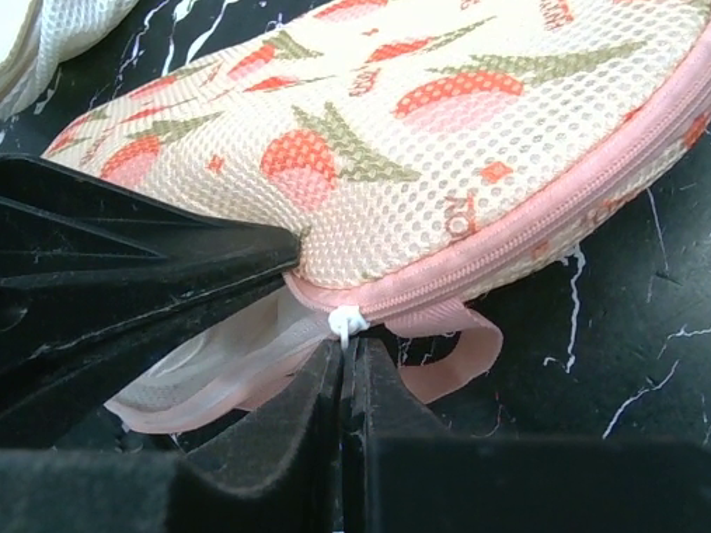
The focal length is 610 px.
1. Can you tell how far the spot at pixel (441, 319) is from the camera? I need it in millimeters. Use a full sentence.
In camera coordinates, the spot at pixel (441, 319) has a depth of 146 millimeters.
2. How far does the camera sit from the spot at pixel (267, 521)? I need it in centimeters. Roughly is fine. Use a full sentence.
The spot at pixel (267, 521) sits 5 centimeters from the camera.
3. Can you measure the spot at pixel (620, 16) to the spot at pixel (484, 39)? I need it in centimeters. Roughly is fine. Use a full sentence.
The distance from the spot at pixel (620, 16) to the spot at pixel (484, 39) is 4 centimeters.
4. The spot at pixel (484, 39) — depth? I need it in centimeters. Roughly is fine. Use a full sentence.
The distance between the lens and the spot at pixel (484, 39) is 17 centimeters.
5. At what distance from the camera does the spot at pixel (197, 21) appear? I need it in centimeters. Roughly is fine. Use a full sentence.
The spot at pixel (197, 21) is at a depth of 34 centimeters.
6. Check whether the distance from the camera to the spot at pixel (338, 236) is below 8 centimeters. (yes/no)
no
